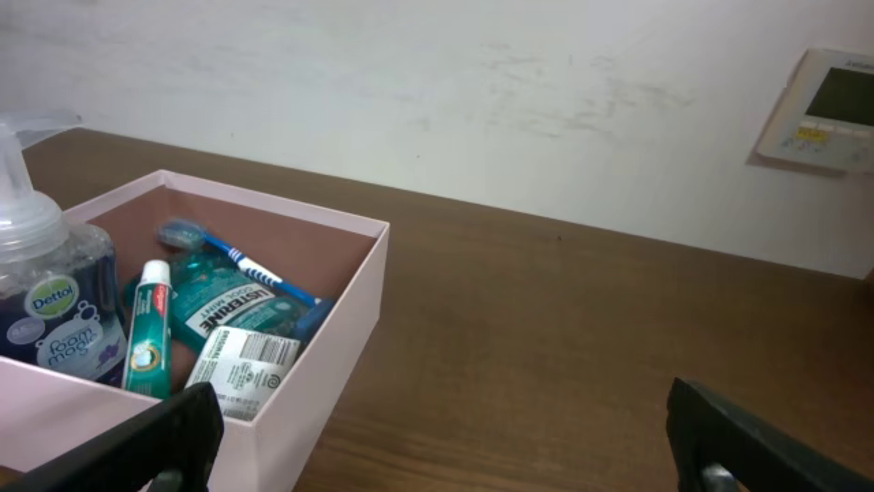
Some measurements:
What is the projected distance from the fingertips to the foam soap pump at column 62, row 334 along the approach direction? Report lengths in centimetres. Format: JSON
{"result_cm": 12.1}

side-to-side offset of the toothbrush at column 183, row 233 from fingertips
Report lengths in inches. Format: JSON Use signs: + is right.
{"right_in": -8.0}

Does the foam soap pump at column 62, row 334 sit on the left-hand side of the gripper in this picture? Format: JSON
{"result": true}

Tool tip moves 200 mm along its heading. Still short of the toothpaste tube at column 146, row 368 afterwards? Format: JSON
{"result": false}

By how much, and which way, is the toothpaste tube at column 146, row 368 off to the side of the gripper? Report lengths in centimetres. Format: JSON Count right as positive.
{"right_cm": -17.2}

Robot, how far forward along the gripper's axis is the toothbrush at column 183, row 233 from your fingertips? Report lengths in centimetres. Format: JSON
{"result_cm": 25.3}

